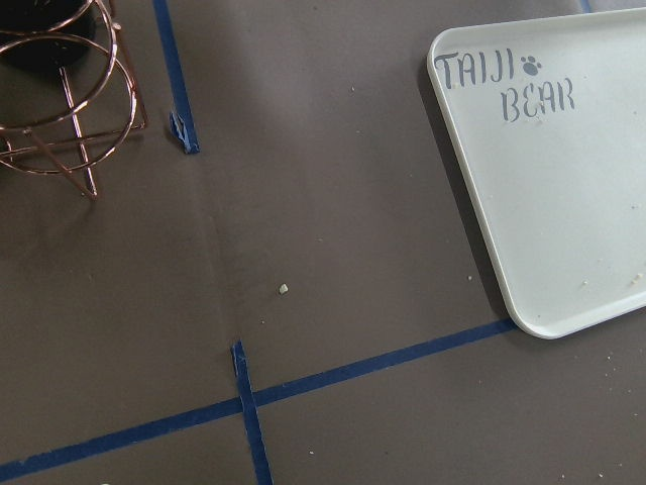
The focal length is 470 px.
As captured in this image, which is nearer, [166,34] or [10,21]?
[10,21]

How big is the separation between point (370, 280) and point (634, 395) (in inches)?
9.55

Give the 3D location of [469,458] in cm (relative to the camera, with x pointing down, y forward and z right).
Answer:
(15.4, 34.0, 10.6)

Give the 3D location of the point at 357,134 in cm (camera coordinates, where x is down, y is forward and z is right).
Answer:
(-8.6, 36.6, 2.7)

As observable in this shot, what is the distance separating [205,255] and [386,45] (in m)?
0.227

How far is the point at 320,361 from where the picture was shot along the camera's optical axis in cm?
32.7

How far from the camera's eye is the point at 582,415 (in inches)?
14.48

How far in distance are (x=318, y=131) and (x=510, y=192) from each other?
16.7 centimetres

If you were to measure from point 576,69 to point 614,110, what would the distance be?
5.2cm

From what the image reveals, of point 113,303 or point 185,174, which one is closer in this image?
point 113,303

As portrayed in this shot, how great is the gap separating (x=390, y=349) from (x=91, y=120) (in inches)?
10.33

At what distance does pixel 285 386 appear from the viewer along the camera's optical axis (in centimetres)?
31.8

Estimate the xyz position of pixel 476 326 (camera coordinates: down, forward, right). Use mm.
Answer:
(62, 360, 118)

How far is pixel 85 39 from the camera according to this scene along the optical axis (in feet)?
0.898

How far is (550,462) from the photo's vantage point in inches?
13.94

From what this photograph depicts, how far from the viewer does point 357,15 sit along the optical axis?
0.387 metres

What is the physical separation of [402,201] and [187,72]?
0.612 feet

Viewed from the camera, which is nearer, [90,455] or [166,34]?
[90,455]

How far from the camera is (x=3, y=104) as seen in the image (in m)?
0.308

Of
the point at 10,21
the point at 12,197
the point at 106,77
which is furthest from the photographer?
the point at 12,197

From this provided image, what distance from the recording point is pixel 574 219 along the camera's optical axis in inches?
15.72

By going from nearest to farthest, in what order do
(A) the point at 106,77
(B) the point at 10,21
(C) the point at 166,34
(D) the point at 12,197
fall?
(A) the point at 106,77 < (B) the point at 10,21 < (D) the point at 12,197 < (C) the point at 166,34

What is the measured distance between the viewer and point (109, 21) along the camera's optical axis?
0.713 feet
